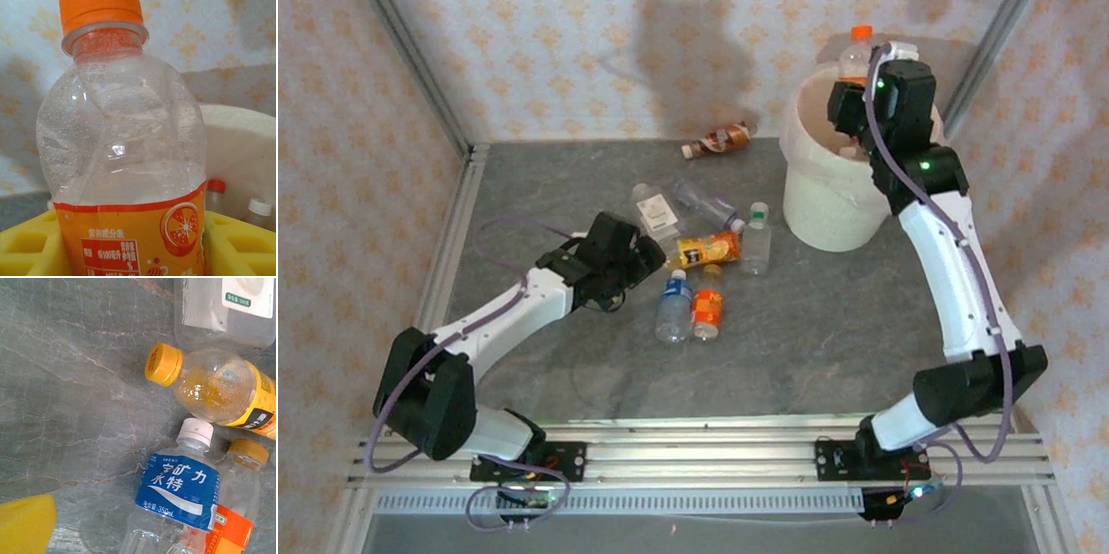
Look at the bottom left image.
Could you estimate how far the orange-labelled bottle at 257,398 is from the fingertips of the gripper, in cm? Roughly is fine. 13 centimeters.
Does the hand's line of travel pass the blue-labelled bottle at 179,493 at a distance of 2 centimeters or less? No.
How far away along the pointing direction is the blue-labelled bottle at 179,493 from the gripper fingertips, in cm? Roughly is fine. 6 centimeters.
